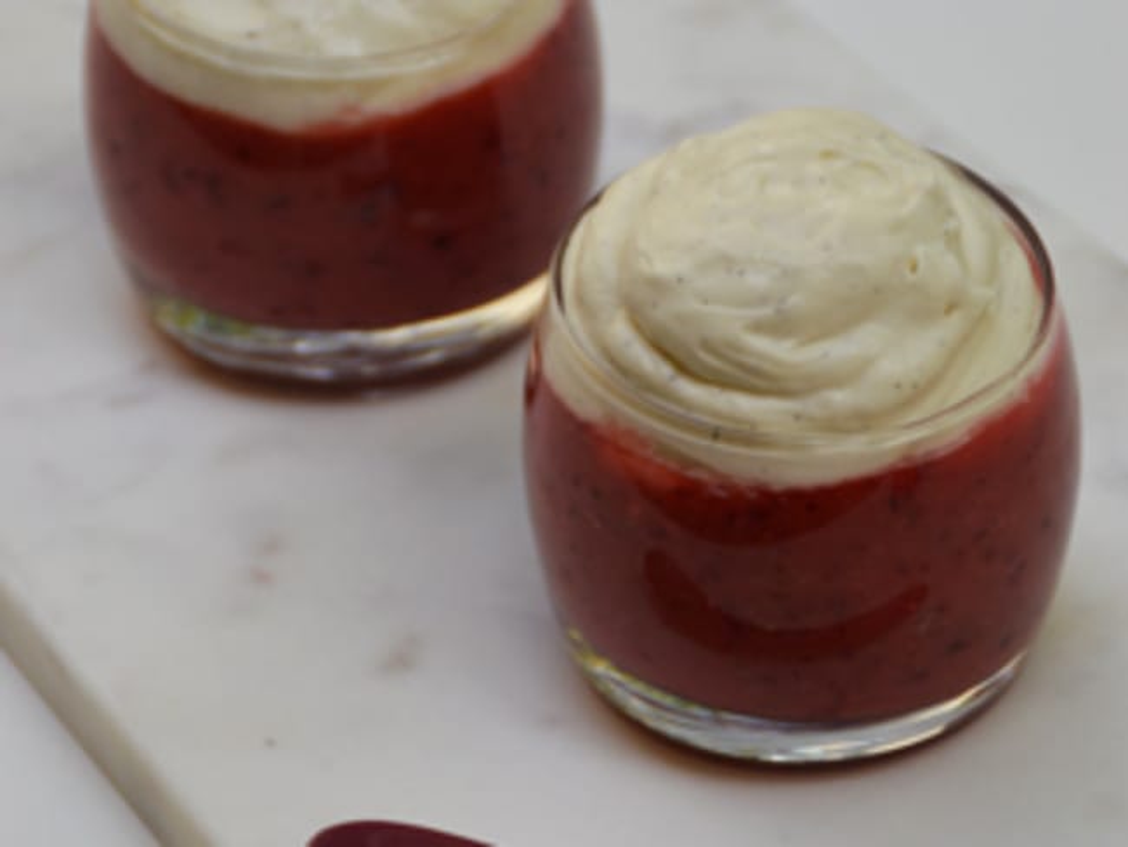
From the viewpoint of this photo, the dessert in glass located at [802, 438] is 18.1 inches away.
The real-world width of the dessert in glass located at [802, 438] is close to 2.8 inches.
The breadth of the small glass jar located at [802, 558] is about 2.7 inches.
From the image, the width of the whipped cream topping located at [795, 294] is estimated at 2.4 inches.
